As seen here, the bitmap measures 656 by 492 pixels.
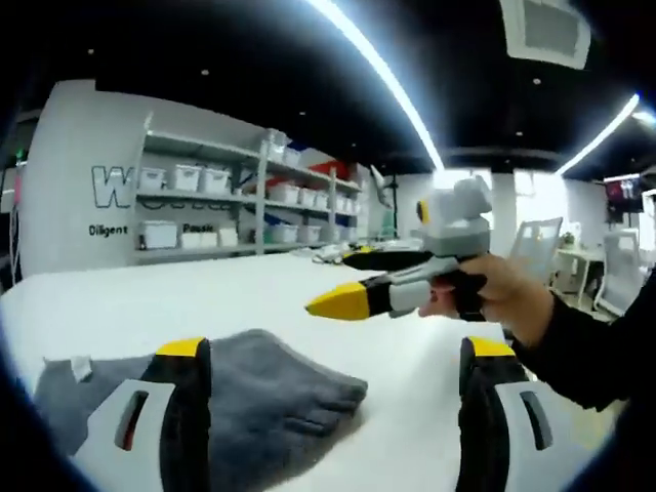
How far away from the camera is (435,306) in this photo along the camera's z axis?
23.4 cm

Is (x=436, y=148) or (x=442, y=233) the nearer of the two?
(x=442, y=233)

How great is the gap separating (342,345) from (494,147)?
212.73 inches

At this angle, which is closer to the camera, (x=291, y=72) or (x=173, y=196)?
(x=173, y=196)

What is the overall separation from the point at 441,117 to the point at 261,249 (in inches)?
148.17

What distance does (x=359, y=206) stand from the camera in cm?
481.6

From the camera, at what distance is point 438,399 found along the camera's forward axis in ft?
0.53

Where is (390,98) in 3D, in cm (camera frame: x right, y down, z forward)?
(90.6, -228.9, 275.8)

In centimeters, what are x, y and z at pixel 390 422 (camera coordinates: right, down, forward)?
(5.2, 16.0, 14.2)

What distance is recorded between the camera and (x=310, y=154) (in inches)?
164.66

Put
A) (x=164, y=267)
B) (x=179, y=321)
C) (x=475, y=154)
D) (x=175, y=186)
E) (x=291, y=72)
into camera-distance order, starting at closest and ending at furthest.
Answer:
(x=179, y=321), (x=164, y=267), (x=175, y=186), (x=291, y=72), (x=475, y=154)

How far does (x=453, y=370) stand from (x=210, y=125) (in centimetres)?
345.7

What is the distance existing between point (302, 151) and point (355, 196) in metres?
1.71

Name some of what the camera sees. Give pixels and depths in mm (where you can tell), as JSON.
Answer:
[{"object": "small white tag", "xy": [80, 367]}, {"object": "white table", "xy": [205, 296], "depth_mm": 469}, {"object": "folded grey towel", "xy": [268, 395], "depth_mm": 142}]

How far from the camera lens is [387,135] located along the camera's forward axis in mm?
4010

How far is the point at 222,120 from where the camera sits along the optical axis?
257.2 centimetres

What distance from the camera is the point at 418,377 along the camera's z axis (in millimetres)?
207

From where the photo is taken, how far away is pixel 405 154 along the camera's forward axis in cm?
473.5
